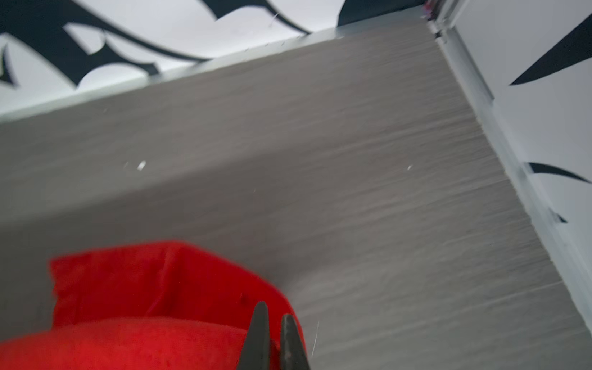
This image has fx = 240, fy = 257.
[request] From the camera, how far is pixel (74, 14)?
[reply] 25.9 centimeters
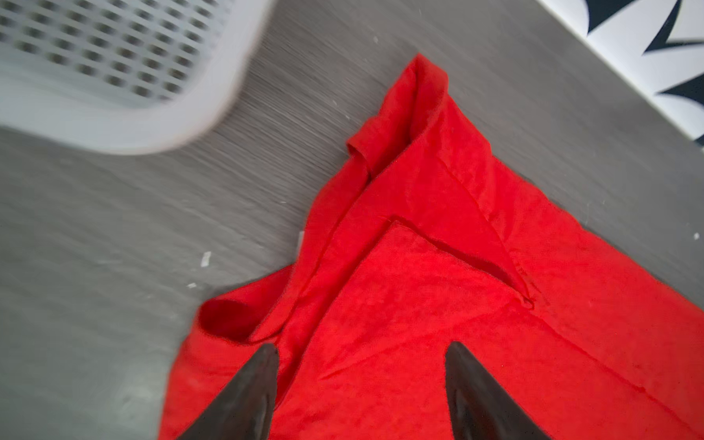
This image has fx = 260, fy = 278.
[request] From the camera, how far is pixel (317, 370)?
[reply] 19.5 centimeters
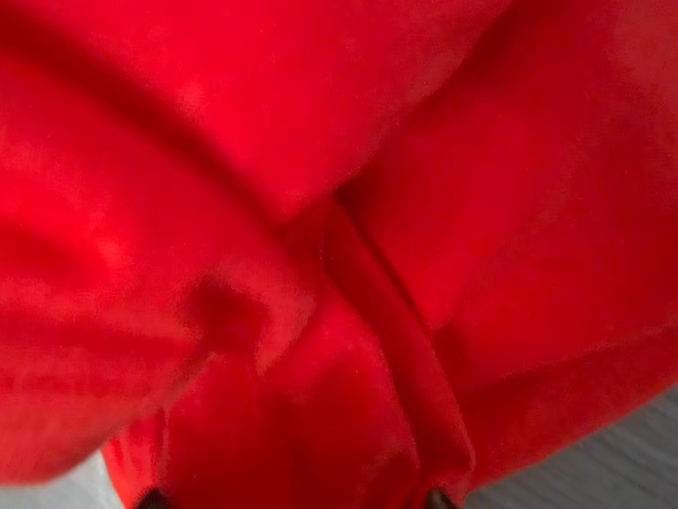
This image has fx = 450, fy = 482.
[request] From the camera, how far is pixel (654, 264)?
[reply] 10.5 centimeters
